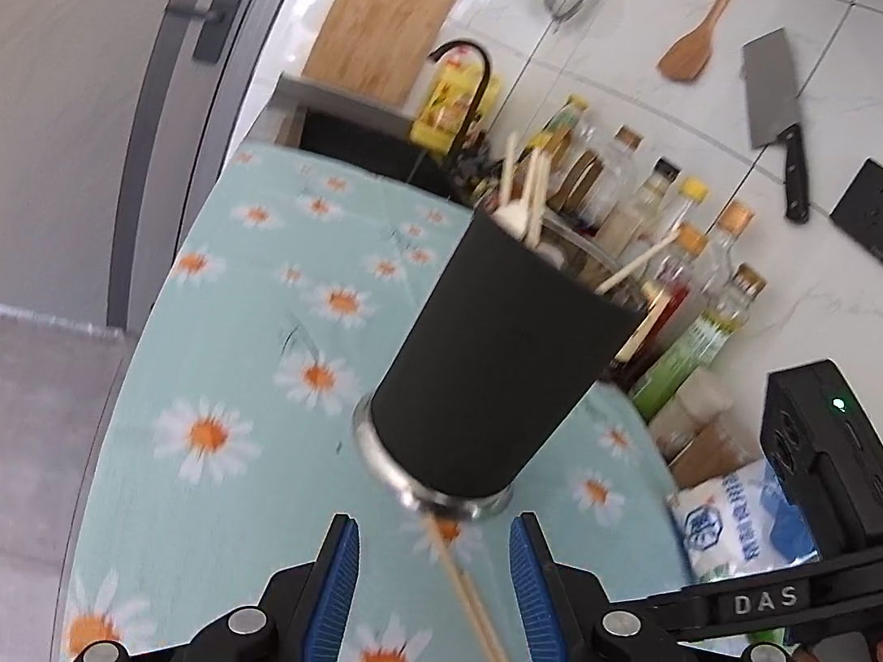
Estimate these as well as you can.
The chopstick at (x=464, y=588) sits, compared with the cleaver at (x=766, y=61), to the left in the photo.
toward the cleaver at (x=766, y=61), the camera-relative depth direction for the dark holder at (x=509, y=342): farther
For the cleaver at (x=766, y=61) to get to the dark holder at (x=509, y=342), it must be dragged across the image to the left.
